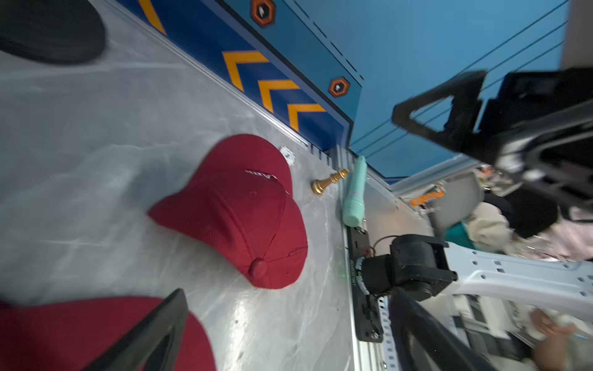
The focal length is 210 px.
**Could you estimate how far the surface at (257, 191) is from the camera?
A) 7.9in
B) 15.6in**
A

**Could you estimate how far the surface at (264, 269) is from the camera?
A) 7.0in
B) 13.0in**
A

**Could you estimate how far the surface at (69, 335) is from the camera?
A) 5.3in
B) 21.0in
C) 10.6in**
A

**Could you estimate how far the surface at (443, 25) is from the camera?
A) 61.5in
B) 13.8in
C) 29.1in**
B

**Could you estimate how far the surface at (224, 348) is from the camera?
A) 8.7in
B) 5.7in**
A

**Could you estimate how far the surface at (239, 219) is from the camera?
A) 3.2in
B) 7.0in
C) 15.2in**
B

